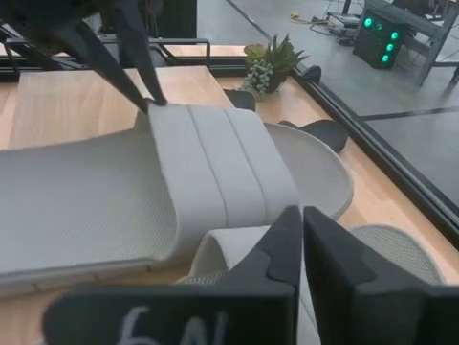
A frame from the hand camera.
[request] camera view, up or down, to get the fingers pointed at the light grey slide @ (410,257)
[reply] The answer is down.
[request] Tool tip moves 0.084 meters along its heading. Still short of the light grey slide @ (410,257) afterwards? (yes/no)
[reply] No.
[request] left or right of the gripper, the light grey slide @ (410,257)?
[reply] The light grey slide @ (410,257)? right.
